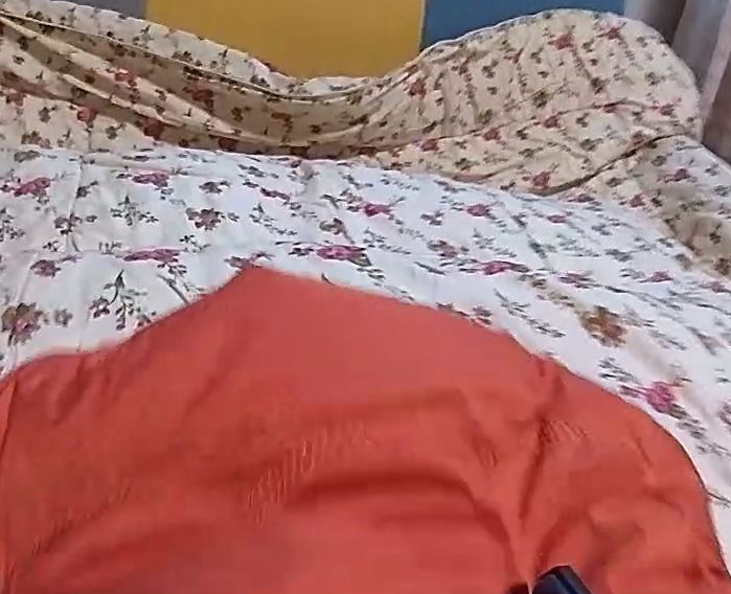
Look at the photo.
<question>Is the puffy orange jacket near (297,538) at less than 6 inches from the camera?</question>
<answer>Yes.</answer>
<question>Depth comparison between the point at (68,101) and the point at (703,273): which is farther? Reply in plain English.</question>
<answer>Of the point at (68,101) and the point at (703,273), the one sitting further away is the point at (68,101).</answer>
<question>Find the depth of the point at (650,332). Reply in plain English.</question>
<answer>The picture puts the point at (650,332) at a depth of 14.7 inches.</answer>
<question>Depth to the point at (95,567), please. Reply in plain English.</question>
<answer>The estimated depth of the point at (95,567) from the camera is 3.7 inches.</answer>
